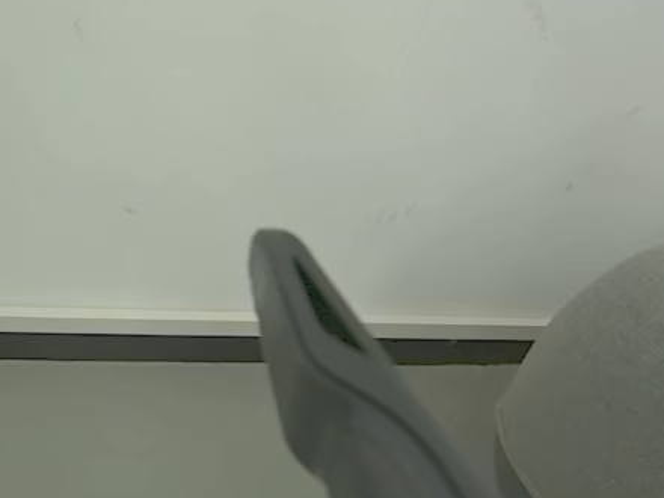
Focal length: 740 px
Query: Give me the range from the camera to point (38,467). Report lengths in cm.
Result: 67.1 centimetres
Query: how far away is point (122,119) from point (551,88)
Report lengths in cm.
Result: 43.5 centimetres
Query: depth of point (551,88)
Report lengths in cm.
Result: 83.2 centimetres
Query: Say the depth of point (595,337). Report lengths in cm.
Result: 67.9 centimetres
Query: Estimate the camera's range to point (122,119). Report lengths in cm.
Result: 65.8 centimetres
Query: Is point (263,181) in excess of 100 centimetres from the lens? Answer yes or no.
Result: no
